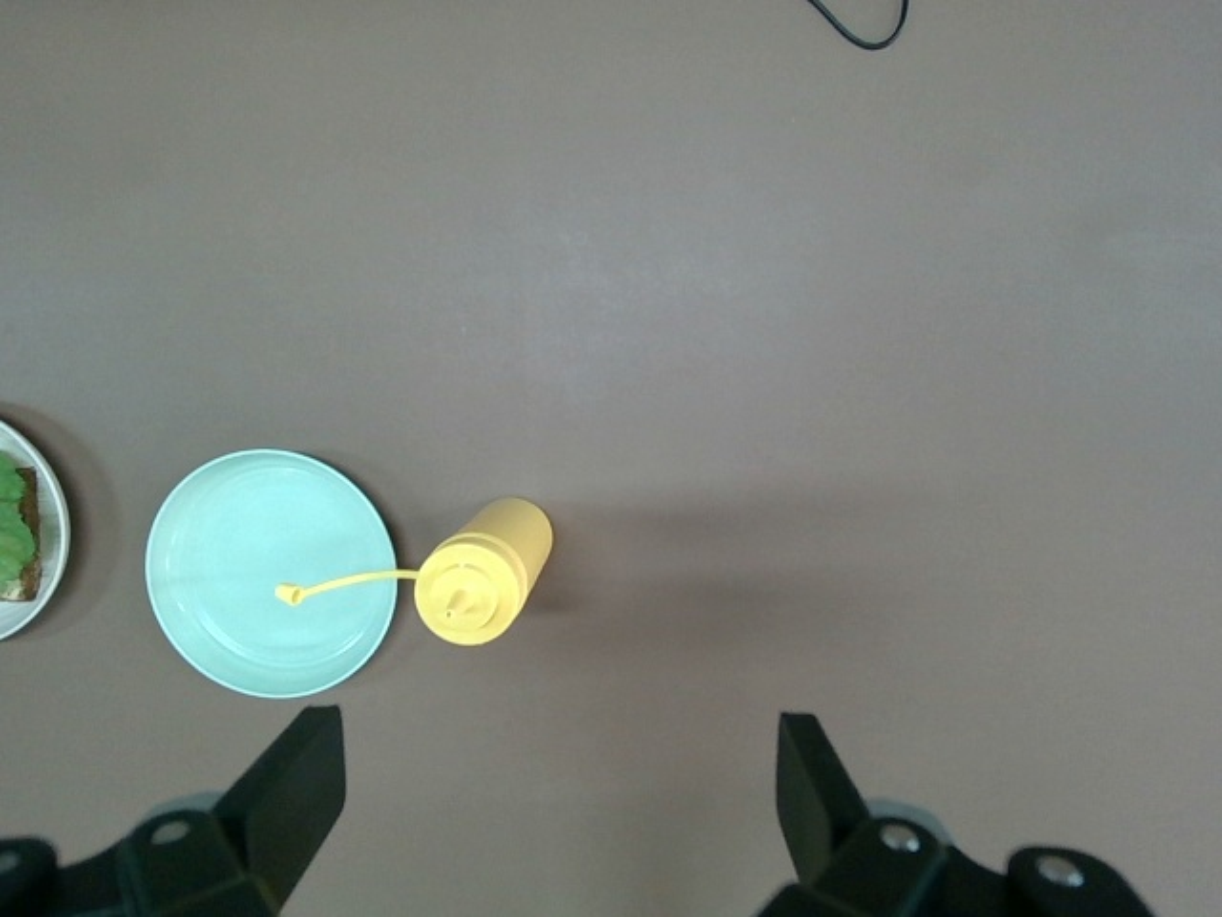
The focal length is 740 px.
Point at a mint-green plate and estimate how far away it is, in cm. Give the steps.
Position in the image: (256, 520)
Edges: (271, 449), (271, 696)
Span in pixels = 696 − 449 = 247 px
Physical span ≈ 19.7 cm
Depth = focal length × physical span ÷ span in pixels = 740 × 19.7 ÷ 247 = 59.0 cm
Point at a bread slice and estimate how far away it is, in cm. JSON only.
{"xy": [20, 591], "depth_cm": 58.8}
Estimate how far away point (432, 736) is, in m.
0.608
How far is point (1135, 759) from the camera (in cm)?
59.6
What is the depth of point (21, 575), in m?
0.586
